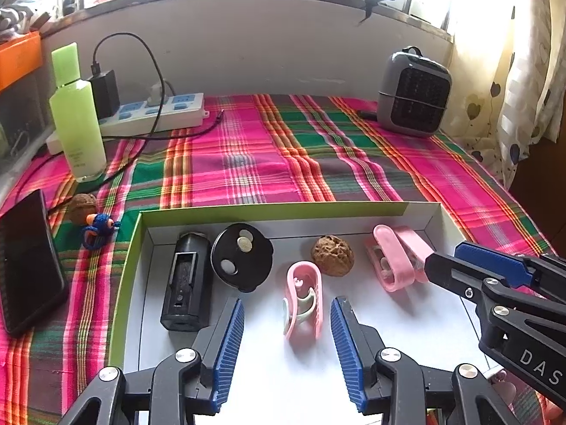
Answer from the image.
(1) To tow the pink clip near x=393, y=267 toward the nearer side edge of the picture, do you pull it right?
A: yes B: no
Solution: A
(2) If the pink clip had to be moved to sit on the centre marker, should it go right or left?
A: right B: left
Solution: B
